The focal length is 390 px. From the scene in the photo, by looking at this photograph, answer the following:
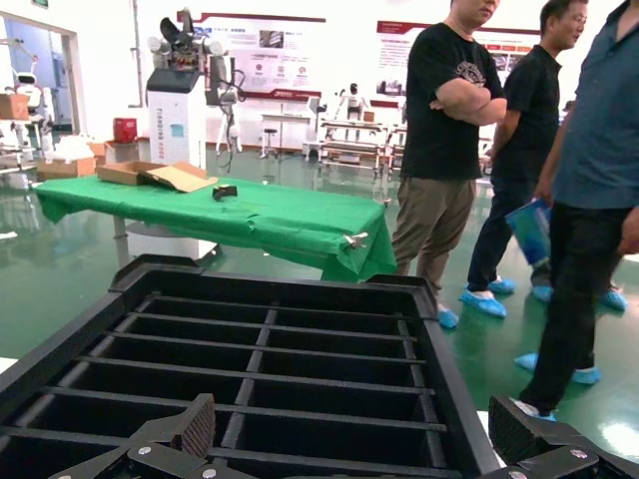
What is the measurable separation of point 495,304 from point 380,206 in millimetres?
1135

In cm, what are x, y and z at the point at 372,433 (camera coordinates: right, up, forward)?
(3.8, -14.2, 28.8)

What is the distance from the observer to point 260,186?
1653 millimetres

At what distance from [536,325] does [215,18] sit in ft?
21.295

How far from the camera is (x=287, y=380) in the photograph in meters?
0.327

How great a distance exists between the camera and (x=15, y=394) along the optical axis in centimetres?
27.1

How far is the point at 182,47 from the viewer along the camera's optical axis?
92.20 inches

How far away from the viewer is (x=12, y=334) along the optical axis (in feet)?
5.607

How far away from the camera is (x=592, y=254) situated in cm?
120.6

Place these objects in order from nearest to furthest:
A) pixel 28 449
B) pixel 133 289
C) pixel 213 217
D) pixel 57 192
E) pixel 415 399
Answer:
pixel 28 449 < pixel 415 399 < pixel 133 289 < pixel 213 217 < pixel 57 192

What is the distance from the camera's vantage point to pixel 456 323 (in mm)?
2009

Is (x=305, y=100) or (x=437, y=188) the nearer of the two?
(x=437, y=188)

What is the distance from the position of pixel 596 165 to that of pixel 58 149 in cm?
484.7

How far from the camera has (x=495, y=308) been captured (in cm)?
213.3

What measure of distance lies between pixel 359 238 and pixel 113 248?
2.245 m

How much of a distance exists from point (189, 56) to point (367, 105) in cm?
445.7

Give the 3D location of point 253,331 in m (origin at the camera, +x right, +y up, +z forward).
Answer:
(-0.070, -0.091, 0.397)

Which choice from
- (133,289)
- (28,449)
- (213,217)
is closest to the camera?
(28,449)

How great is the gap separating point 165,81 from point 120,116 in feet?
17.966

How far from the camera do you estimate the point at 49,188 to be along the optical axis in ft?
4.504

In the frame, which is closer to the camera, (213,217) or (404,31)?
(213,217)

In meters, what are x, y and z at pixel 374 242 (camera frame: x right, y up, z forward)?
(0.195, -0.004, 1.438)

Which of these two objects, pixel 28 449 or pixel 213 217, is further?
pixel 213 217
